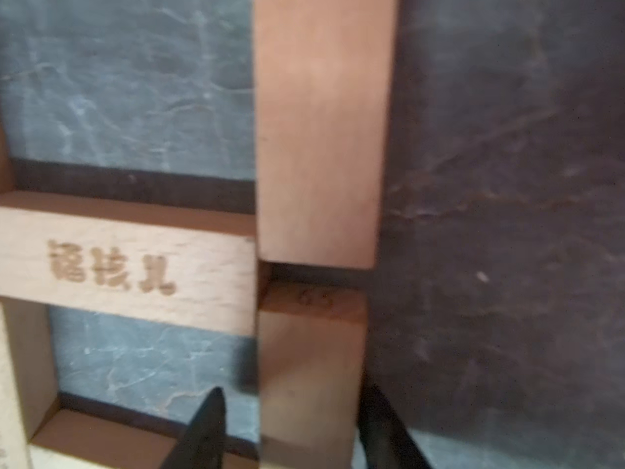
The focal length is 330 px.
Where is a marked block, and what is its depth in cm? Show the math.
Location: (312, 321)
Opposite edges: (260, 402), (357, 408)
Span in pixels = √((357 - 260)² + (408 - 402)²) = 97 px
Real span ≈ 2.4 cm
Distance = focal length × real span / span in pixels = 330 × 2.4 / 97 = 8.2 cm
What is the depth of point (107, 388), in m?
0.114
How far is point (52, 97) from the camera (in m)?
0.086
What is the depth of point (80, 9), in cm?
7.8
